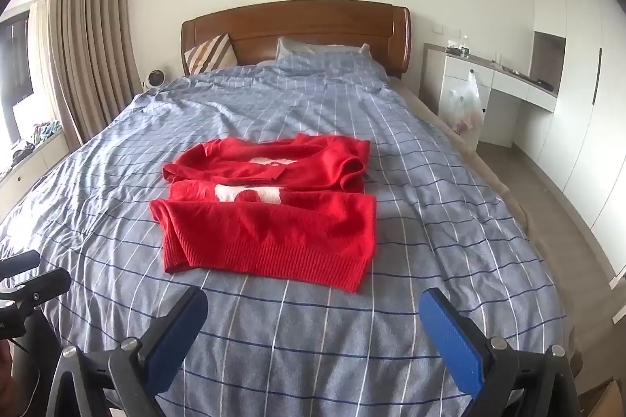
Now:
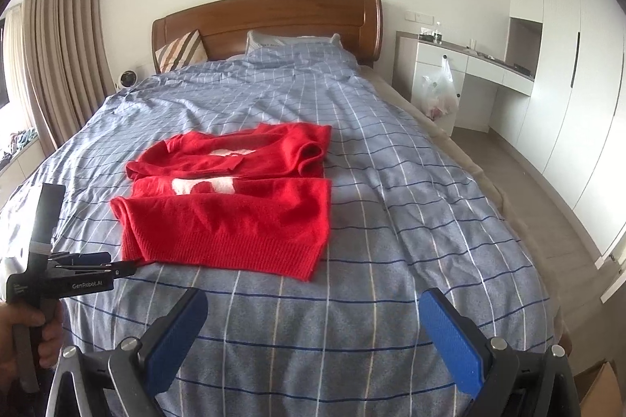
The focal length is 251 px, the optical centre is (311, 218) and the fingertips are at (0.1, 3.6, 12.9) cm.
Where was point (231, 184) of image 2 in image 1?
[277, 194]
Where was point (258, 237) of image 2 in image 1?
[306, 248]
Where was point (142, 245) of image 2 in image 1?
[187, 249]
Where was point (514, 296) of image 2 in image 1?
[536, 312]
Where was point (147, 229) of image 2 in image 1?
[191, 234]
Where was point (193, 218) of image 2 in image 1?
[239, 226]
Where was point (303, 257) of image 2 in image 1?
[350, 270]
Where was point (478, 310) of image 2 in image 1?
[504, 324]
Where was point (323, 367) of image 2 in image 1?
[366, 372]
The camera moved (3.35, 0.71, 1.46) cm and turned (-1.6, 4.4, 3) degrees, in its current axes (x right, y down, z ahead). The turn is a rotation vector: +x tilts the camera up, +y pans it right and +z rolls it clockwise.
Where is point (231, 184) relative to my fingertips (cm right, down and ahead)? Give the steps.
Match in image 1: (277, 194)
Lens distortion: too large to triangulate
Depth by eye ≈ 32.4 cm
Right of the camera ≈ -10.9 cm
Down from the camera ≈ -4.5 cm
Offset = (right, down, depth) − fingertips = (-10.9, -4.5, 32.4) − (0.1, 3.6, 12.9) = (-11.0, -8.1, 19.5) cm
Between the fingers? no
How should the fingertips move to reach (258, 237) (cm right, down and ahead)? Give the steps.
Match in image 1: (306, 248)
Lens distortion: small
Without the rotation = (306, 248) rotated by (1.6, -4.4, -3) degrees = (288, 242)
Parallax in x = 288 − 258 = 30 px
Pixels from centre = 288 − 311 = -23 px
Depth = (focal length × move right − pixels from centre × move ahead) ÷ parallax = (251 × 3.35 − (-23) × 1.46) ÷ 30 = (840.85 − (-33.58)) ÷ 30 = 874.43 ÷ 30 = 29.1 cm
Right of the camera ≈ -6.4 cm
Down from the camera ≈ 2.3 cm
Offset = (right, down, depth) − fingertips = (-6.4, 2.3, 29.1) − (0.1, 3.6, 12.9) = (-6.5, -1.3, 16.2) cm
Between the fingers? no
